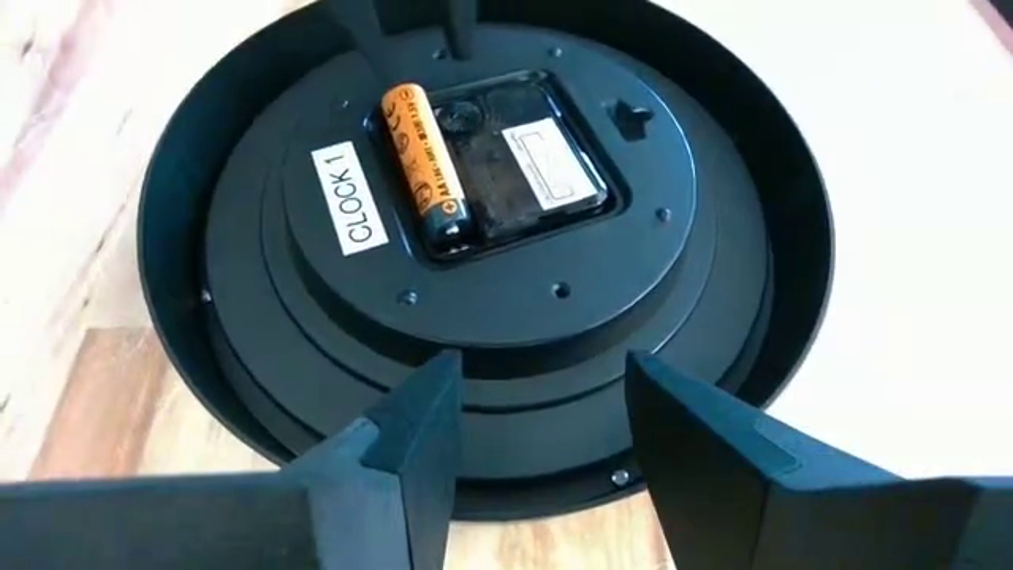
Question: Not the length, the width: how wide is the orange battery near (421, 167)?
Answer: 0.6 inches

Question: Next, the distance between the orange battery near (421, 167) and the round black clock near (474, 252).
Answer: 1.2 inches

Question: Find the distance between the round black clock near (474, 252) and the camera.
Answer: 5.7 inches

